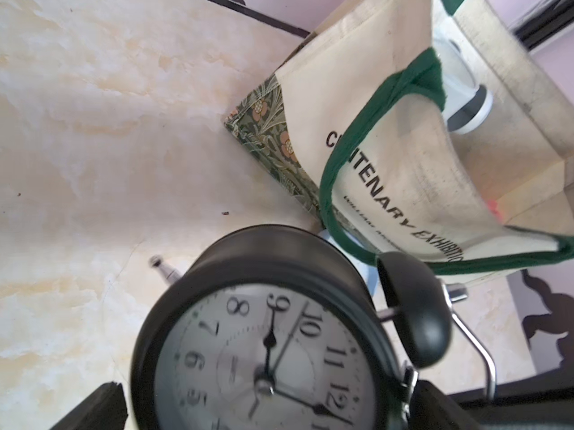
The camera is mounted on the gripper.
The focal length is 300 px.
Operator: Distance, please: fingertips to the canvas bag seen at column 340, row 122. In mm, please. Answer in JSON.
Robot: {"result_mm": 216}
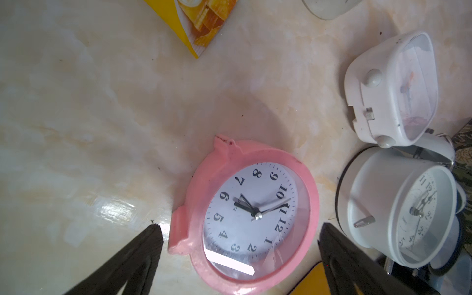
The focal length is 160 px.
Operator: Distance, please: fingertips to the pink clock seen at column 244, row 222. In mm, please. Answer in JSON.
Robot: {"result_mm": 26}
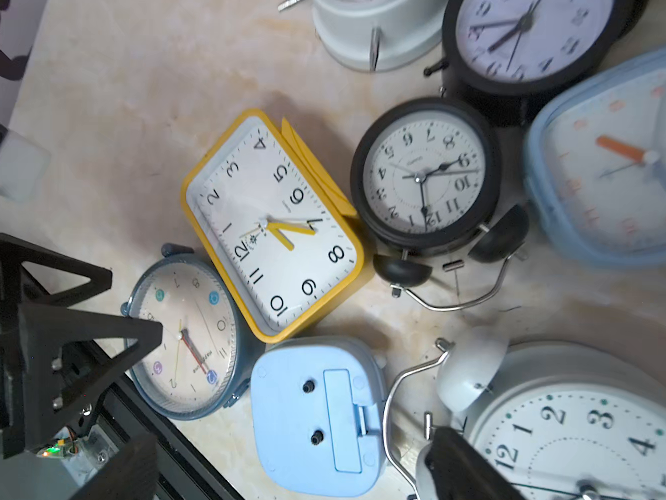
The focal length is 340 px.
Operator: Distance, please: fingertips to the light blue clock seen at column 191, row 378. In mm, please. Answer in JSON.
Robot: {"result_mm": 204}
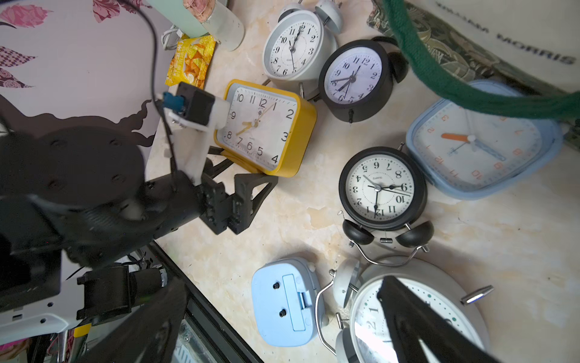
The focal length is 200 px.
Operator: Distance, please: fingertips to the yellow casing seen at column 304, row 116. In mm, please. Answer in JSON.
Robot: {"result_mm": 205}
